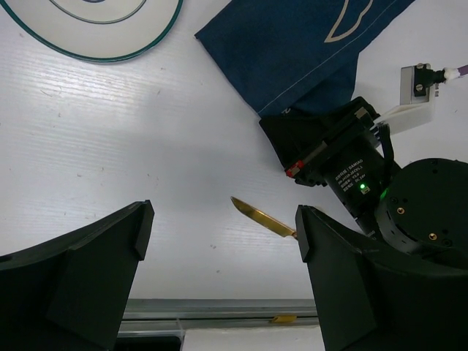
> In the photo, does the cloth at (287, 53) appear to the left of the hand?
nope
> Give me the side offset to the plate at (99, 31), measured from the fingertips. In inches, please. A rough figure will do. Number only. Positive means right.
-5
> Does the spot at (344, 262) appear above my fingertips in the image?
nope
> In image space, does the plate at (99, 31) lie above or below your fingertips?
above
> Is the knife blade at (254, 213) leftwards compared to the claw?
nope
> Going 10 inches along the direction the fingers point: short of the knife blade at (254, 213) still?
nope
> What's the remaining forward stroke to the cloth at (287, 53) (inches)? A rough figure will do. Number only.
10
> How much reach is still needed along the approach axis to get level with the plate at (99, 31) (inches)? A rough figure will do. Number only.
9
